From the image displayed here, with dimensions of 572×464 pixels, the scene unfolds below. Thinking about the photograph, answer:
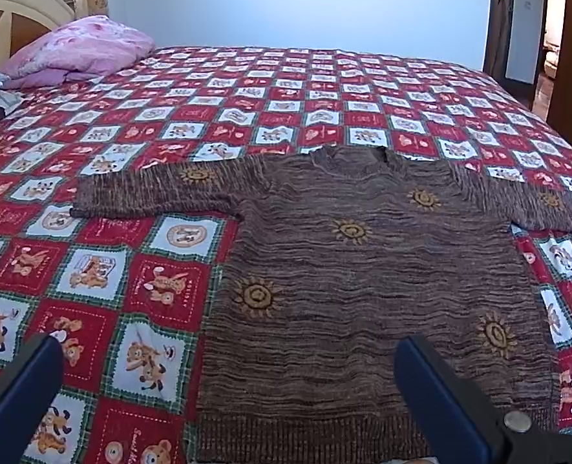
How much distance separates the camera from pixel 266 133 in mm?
787

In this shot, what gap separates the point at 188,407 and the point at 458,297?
0.310 m

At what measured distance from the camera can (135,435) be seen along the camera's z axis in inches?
11.78

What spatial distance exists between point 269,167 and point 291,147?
10.7 cm

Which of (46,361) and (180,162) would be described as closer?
(46,361)

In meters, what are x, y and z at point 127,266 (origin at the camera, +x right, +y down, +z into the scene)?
(-0.182, 0.041, 0.427)

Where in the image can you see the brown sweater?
(368, 288)

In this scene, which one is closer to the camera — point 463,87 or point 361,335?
point 361,335

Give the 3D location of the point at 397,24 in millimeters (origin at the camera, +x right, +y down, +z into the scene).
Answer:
(760, -1308, 2224)

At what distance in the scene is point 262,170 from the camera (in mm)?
626

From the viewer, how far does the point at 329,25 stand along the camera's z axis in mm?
2249

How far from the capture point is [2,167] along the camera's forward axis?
62.9 centimetres

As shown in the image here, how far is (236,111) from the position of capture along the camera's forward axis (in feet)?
2.866

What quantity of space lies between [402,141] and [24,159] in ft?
2.485

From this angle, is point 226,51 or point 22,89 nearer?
point 22,89

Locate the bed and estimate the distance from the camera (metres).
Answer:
(122, 275), 0.418 metres

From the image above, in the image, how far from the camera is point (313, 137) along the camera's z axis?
76.3 centimetres

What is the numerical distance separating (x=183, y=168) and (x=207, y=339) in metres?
0.346

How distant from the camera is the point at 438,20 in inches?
86.10
